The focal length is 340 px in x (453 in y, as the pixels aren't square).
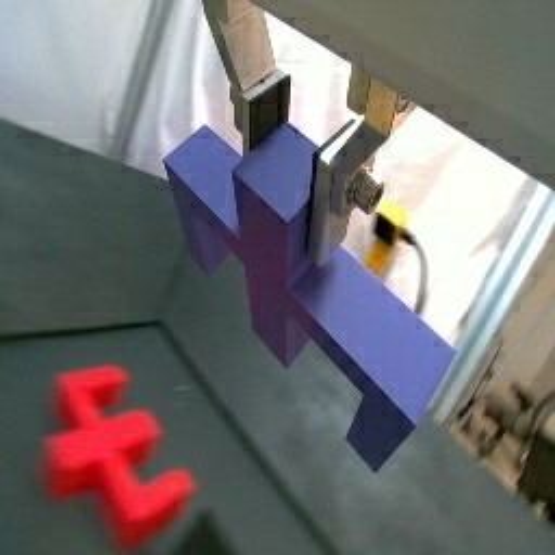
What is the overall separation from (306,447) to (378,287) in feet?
1.239

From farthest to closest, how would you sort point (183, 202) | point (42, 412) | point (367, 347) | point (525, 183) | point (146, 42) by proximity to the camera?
point (146, 42)
point (525, 183)
point (42, 412)
point (183, 202)
point (367, 347)

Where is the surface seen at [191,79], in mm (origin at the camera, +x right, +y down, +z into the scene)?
(-181, -345, 774)

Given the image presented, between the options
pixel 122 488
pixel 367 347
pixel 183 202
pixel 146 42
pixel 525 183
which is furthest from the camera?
pixel 146 42

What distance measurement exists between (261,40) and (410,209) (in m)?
0.515

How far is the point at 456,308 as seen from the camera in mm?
522

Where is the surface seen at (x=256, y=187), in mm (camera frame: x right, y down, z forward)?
(-5, -26, 127)

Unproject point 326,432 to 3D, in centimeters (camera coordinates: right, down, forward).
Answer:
(8.0, 16.5, 48.7)

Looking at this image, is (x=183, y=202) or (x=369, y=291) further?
(x=183, y=202)

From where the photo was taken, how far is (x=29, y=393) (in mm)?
370

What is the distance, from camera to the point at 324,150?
0.110 metres

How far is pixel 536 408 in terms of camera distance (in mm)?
2580

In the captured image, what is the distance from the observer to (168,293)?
2.030 ft

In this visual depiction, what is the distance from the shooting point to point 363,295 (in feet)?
0.472

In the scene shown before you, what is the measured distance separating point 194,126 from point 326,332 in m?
0.722

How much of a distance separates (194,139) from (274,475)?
1.260 feet

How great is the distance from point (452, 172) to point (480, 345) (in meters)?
0.210

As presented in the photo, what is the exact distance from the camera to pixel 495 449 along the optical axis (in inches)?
110.34

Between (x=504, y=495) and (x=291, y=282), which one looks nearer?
(x=291, y=282)

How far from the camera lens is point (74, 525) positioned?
29.9cm

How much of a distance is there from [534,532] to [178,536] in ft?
1.387

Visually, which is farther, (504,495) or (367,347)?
(504,495)

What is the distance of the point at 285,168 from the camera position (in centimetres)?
13.1
